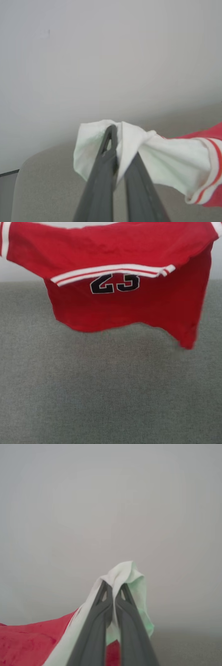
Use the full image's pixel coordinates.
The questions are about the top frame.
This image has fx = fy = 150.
Query: Is the spot at pixel 110,74 nearer the camera than the spot at pixel 43,22, or is it the reverse?
Result: spot at pixel 43,22
Query: Is the spot at pixel 19,209 nearer than 23 cm to the camera or not?
Result: no
Query: Depth estimate for the spot at pixel 43,107, please. Answer in centimetres. Just the number.
Result: 51.5
Query: How far does the spot at pixel 74,178 lie from the point of view of this shot, in centimetres? Just the number.
Result: 46.9
